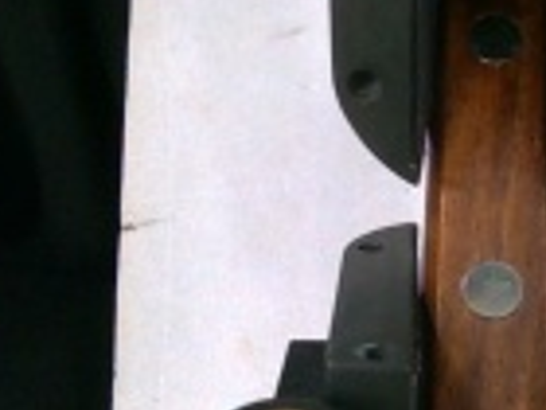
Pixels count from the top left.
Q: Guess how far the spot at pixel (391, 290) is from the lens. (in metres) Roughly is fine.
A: 0.08m or so.
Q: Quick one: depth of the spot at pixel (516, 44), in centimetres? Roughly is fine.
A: The spot at pixel (516, 44) sits about 8cm away.
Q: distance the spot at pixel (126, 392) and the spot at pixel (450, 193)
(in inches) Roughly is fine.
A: The distance is about 3in.
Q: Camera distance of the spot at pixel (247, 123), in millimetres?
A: It's roughly 154mm from the lens.
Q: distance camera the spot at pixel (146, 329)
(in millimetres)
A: 146mm or so.
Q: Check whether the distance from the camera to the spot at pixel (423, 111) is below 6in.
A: yep
